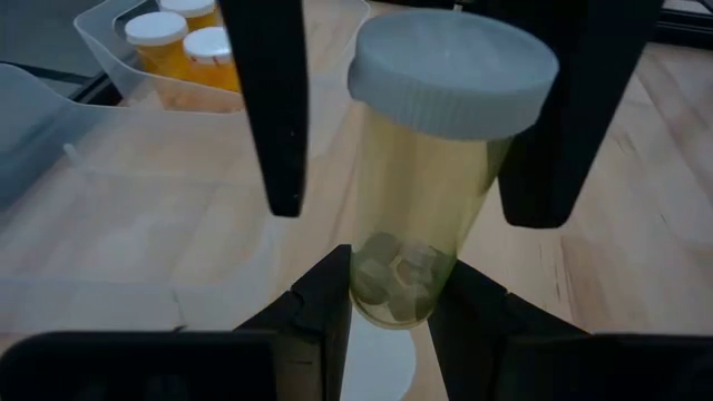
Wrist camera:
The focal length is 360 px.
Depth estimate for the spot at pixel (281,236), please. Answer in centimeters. approx. 24.7 cm
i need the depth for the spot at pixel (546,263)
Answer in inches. approx. 9.8 in
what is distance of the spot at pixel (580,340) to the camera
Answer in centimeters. approx. 4.2 cm
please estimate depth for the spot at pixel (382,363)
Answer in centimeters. approx. 19.9 cm
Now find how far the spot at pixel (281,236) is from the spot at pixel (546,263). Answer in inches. approx. 7.3 in
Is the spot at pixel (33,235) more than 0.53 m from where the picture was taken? no
